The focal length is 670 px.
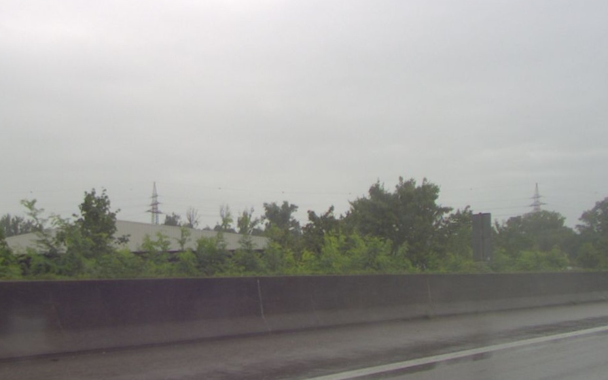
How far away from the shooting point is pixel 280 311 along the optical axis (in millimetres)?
14098

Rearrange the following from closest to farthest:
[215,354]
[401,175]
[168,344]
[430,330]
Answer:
1. [215,354]
2. [168,344]
3. [430,330]
4. [401,175]

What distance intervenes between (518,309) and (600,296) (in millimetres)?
7843

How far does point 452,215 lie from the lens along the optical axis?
115 feet

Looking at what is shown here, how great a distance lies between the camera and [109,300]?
1076 centimetres

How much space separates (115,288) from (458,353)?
18.4 feet

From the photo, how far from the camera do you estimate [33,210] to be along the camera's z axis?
1268 cm

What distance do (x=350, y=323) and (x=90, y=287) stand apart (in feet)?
22.7

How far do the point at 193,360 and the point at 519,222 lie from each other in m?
36.7

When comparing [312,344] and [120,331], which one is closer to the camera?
[120,331]

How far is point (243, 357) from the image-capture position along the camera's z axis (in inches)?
401

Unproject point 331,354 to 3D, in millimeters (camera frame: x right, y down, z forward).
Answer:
(410, 2442, 10587)

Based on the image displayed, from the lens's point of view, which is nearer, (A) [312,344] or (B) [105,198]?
(A) [312,344]

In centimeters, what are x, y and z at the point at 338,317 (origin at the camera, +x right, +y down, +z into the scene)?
(74, 272, 1534)

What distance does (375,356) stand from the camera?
34.9ft

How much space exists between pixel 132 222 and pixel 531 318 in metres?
53.1

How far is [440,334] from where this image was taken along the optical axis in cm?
1394

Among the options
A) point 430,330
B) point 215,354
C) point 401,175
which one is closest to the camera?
point 215,354

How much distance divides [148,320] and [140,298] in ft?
1.36

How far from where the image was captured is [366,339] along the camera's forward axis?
42.1ft

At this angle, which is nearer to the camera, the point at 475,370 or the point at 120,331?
the point at 475,370

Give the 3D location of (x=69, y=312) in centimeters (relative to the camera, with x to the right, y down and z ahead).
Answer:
(-363, 183, 1001)

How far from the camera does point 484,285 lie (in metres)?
21.4
